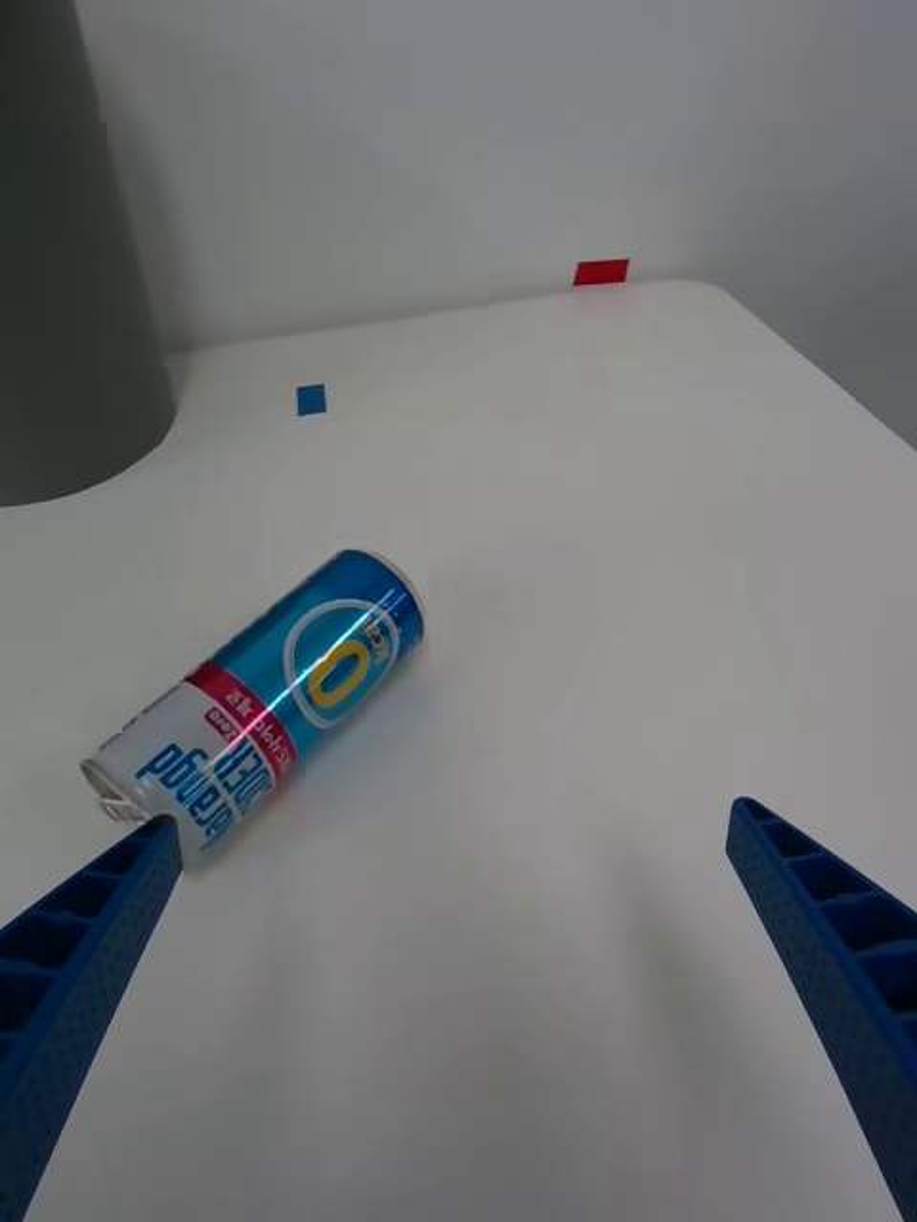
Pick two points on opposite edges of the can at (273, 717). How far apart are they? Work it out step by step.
Physical size: about 5.0 cm
Endpoints: (218, 651), (306, 756)
Apparent size = sqrt((306 - 218)^2 + (756 - 651)^2) = 137 px
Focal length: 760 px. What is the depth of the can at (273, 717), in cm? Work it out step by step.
Depth = focal length * physical size / apparent size = 760 * 5.0 / 137 = 27.7 cm
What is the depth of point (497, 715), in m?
0.311
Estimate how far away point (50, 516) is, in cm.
42.4
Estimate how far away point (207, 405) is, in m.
0.500
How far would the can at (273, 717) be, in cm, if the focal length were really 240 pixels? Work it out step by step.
Depth = focal length * physical size / apparent size = 240 * 5.0 / 137 = 8.8 cm
